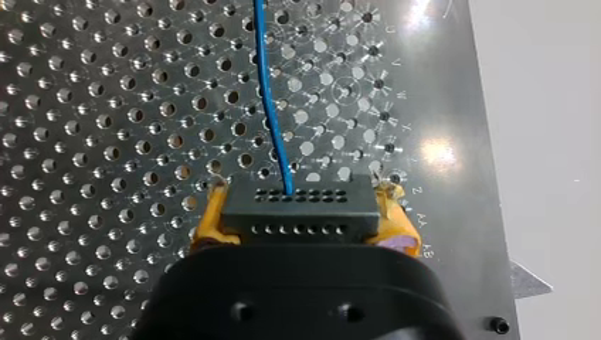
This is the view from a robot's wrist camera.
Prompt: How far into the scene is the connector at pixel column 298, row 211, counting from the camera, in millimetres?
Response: Approximately 112 millimetres.

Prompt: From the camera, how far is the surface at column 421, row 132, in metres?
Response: Approximately 0.277 metres.

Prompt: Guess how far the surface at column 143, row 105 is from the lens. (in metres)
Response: Approximately 0.267 metres.

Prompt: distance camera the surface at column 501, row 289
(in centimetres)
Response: Approximately 29.2 centimetres.

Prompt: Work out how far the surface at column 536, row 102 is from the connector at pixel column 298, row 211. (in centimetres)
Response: Approximately 24.8 centimetres.

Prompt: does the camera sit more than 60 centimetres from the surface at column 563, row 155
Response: No.

